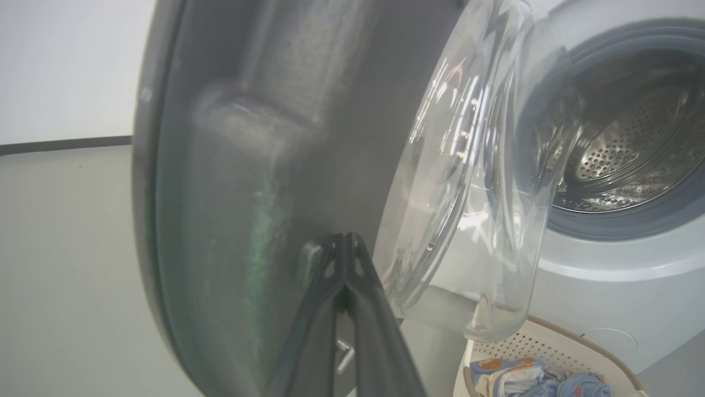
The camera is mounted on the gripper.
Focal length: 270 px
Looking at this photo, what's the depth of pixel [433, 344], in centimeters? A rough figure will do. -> 57 cm.
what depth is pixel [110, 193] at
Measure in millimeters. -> 945 mm.
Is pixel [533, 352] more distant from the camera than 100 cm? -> No.
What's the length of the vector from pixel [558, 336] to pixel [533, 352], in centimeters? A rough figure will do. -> 6 cm.
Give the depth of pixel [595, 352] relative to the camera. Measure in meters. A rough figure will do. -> 0.45 m.
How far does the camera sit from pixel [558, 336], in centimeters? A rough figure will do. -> 47 cm.
